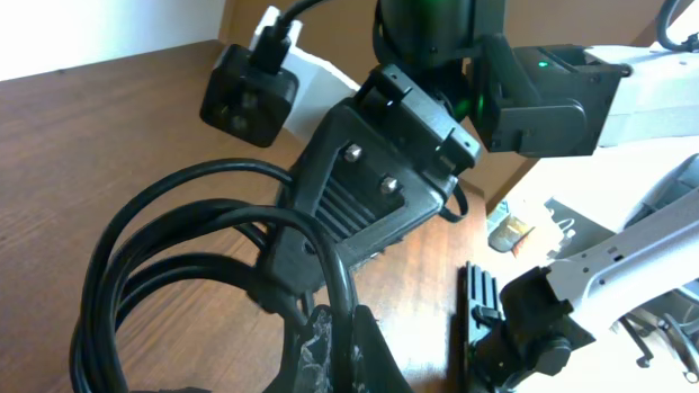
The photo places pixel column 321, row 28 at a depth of 34.2 in.
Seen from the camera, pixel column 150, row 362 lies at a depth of 12.9 in.
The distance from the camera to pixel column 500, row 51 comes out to 8.3 in.
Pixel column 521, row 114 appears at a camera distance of 8.3 in.
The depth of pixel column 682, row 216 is 12.6 in.
